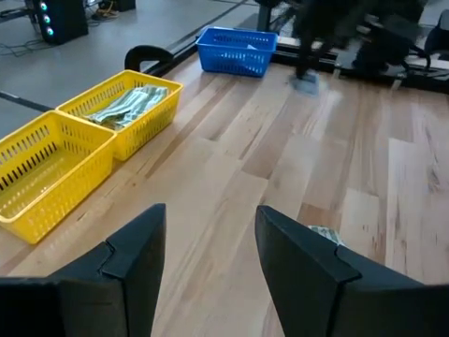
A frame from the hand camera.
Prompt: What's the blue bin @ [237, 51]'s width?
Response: 14.1 cm

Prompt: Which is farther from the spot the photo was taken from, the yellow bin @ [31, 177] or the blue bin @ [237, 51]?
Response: the blue bin

